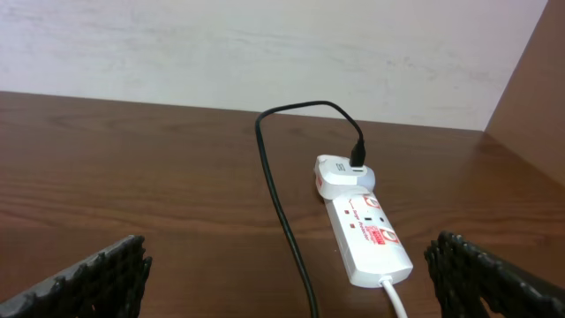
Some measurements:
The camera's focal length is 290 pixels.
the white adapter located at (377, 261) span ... 15.8 centimeters
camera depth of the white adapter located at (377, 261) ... 27.6 centimeters
